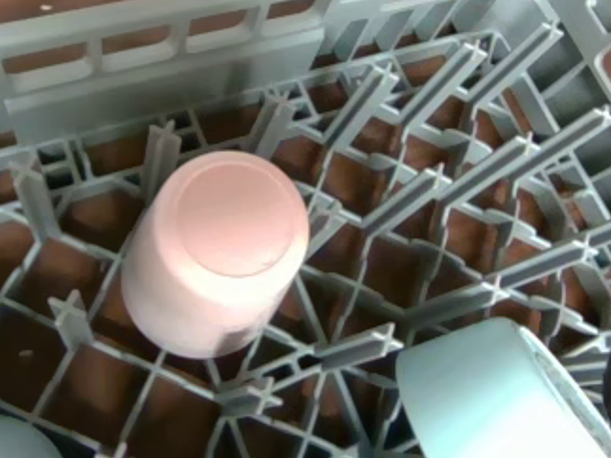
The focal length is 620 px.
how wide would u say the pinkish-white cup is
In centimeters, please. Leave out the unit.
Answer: 5.6
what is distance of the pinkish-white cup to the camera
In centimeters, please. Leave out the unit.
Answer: 21.3
